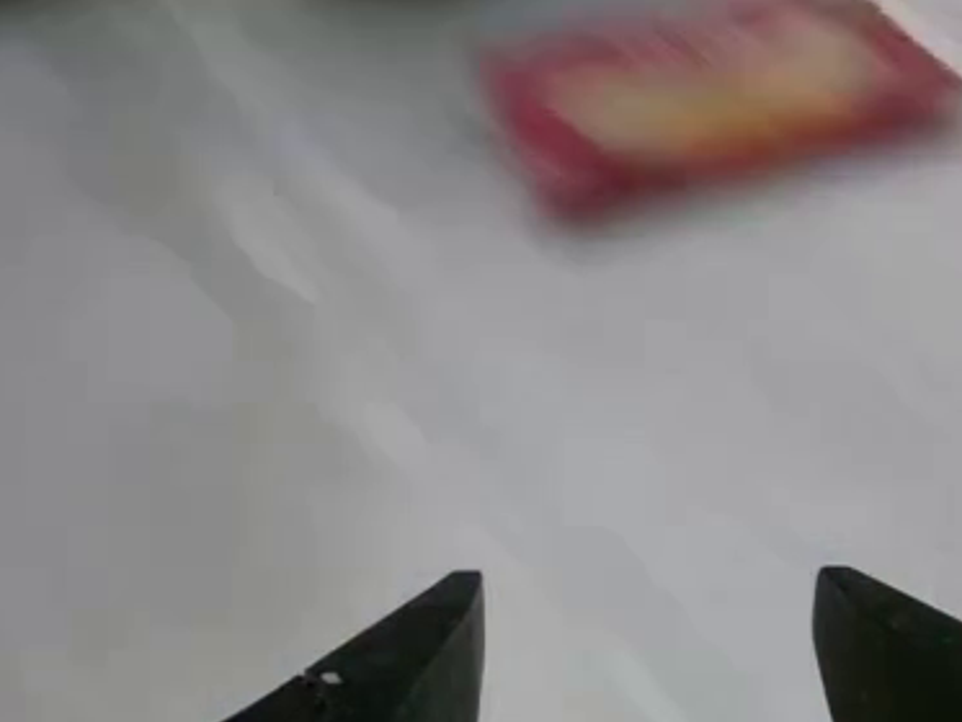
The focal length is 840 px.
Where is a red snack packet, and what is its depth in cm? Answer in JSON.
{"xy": [656, 104], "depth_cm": 30.4}
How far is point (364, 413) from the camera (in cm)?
24.9
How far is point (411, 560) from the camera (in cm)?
21.7
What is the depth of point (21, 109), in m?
0.387
